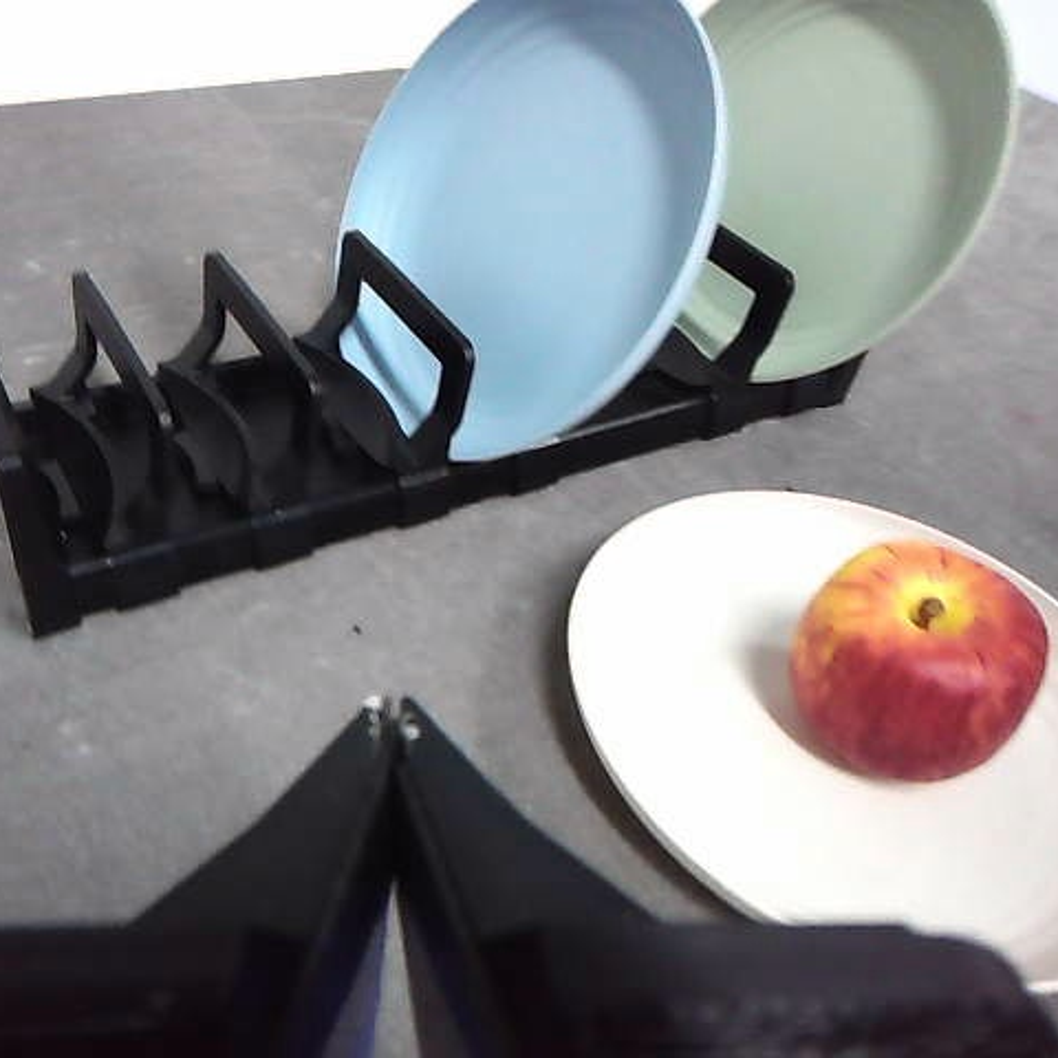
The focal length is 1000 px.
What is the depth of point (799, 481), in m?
0.464
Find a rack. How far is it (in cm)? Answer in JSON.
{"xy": [195, 468], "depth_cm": 40.4}
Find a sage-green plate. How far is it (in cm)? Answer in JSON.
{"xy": [871, 109], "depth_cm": 46.4}
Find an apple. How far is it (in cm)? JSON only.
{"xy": [920, 649], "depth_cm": 30.3}
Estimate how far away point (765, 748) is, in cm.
34.0
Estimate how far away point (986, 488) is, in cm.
47.1
